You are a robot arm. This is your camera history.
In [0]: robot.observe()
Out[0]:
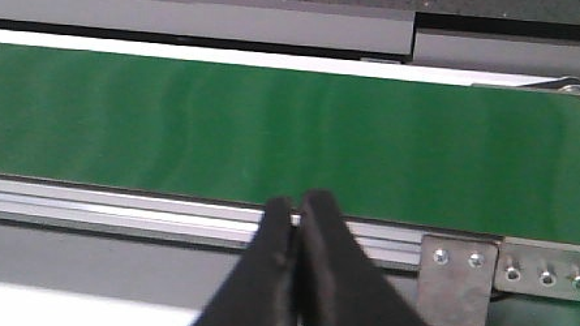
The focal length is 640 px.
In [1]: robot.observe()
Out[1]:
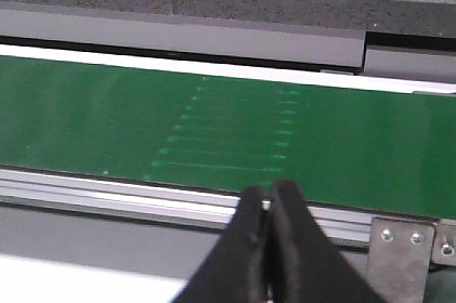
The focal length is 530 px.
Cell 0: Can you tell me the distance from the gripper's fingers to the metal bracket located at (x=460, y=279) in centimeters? 20.7
